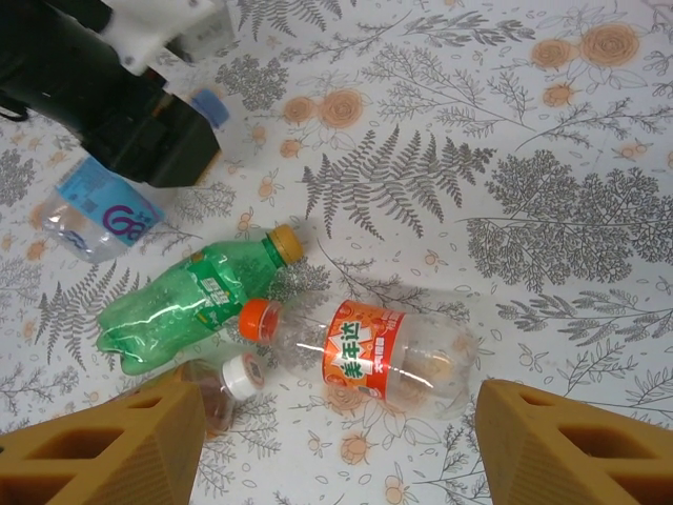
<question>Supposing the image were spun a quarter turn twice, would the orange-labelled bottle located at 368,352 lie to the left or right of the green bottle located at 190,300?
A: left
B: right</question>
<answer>A</answer>
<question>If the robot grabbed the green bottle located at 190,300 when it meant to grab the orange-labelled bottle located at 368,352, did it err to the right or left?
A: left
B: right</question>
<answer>A</answer>
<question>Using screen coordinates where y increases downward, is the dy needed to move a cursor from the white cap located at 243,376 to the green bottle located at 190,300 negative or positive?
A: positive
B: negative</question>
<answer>B</answer>
